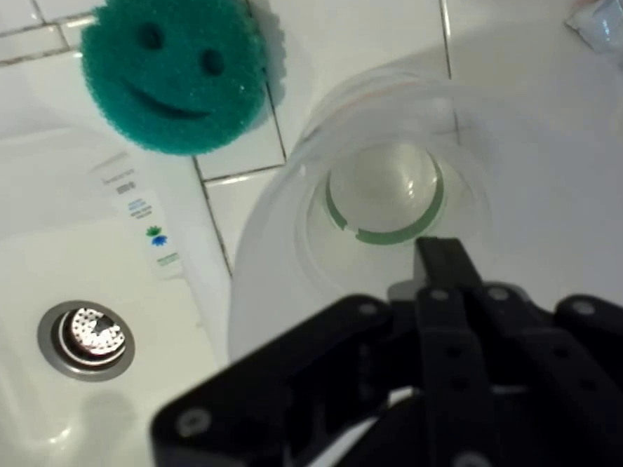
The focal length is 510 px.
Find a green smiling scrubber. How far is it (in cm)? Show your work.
Position in the image: (174, 52)
Endpoints: (82, 60), (265, 60)
Size in pixels = 265 − 82 = 183 px
True size ≈ 9.4 cm
Depth = focal length × true size / size in pixels = 510 × 9.4 / 183 = 26.2 cm
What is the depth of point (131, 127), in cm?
27.8
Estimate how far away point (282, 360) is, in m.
0.10
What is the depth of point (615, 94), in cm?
32.1
